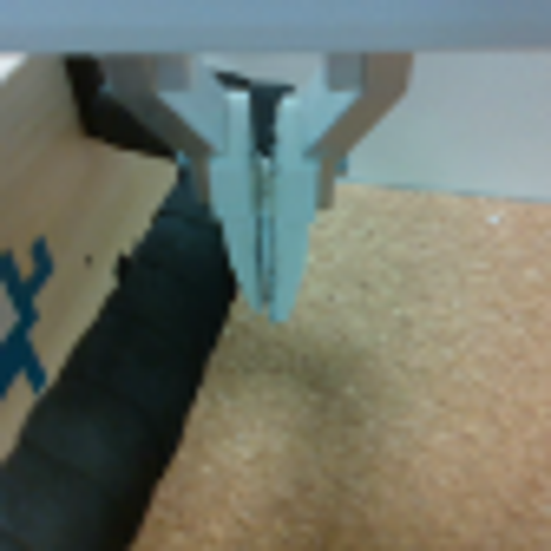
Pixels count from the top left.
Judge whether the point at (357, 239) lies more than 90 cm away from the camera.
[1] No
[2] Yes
1
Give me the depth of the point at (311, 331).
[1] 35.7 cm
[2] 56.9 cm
1
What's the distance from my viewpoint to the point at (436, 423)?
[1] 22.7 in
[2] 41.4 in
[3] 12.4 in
3
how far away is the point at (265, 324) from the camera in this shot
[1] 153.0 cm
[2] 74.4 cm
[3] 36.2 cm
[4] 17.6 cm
3
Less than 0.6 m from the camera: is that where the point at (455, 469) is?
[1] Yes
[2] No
1
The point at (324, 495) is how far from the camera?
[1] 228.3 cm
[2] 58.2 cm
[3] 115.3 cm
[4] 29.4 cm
4
